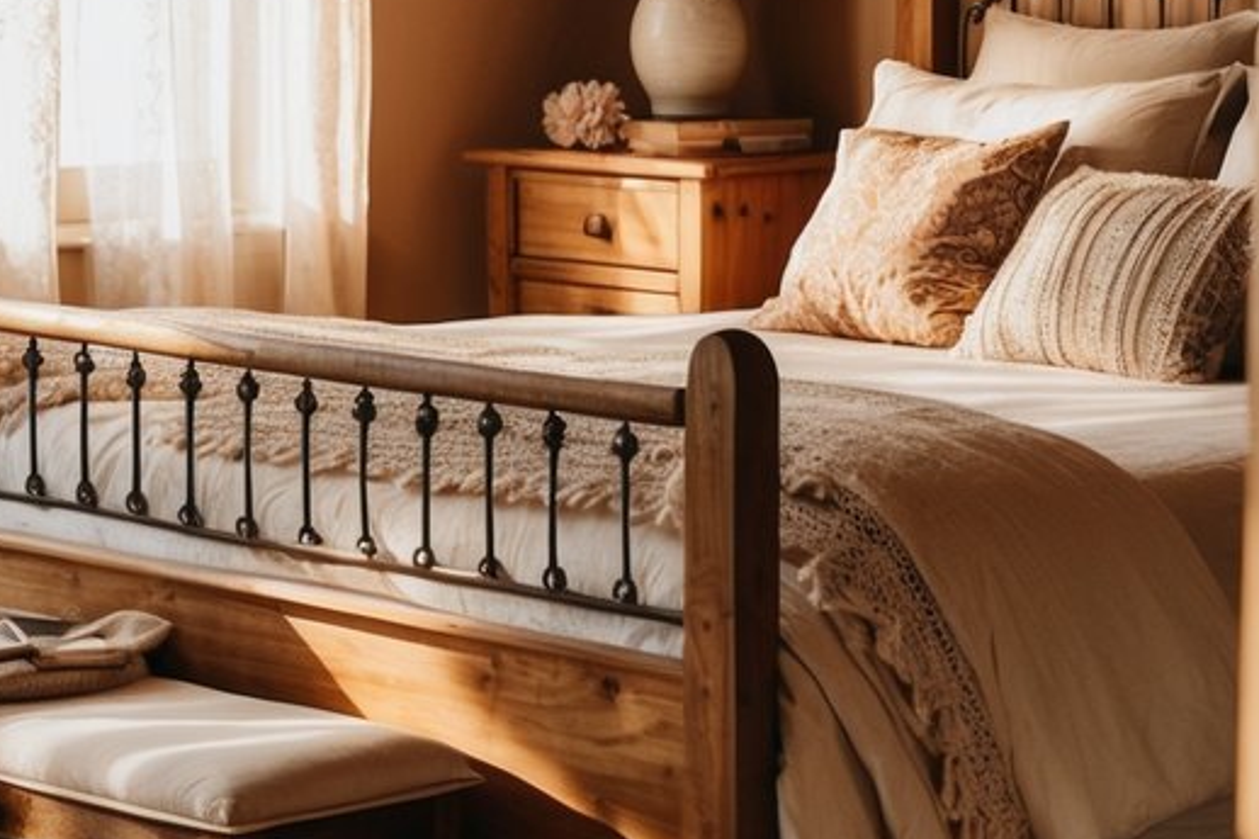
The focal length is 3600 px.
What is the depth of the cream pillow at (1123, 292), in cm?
476.2
